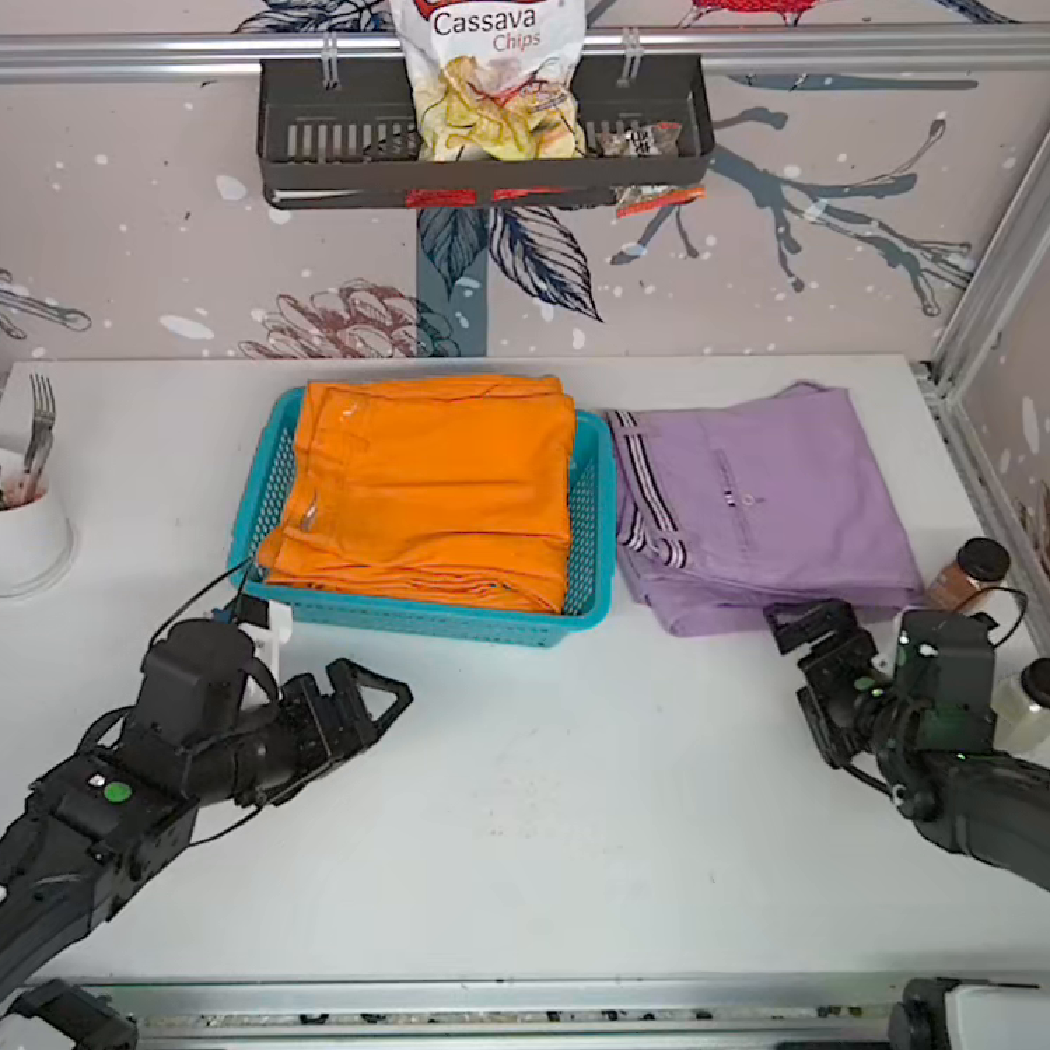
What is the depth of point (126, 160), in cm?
108.2
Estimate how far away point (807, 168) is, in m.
1.100
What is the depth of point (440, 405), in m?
1.028
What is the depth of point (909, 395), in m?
1.218
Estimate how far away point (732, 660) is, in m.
1.004
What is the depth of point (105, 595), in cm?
104.7
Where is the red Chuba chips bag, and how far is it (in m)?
(497, 53), 0.851 m
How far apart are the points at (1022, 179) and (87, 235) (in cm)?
101.0
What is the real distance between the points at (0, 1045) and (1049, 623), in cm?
103.4
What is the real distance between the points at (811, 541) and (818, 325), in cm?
32.2
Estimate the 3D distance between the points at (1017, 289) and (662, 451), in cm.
44.1
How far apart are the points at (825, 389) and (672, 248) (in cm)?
24.7
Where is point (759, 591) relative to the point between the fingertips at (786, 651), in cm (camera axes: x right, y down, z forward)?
0.9, -4.2, 9.8
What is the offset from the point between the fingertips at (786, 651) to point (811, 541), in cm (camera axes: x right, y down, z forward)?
6.7, -9.2, 11.3
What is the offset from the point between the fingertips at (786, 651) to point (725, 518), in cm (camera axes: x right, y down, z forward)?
-1.8, -11.5, 12.2
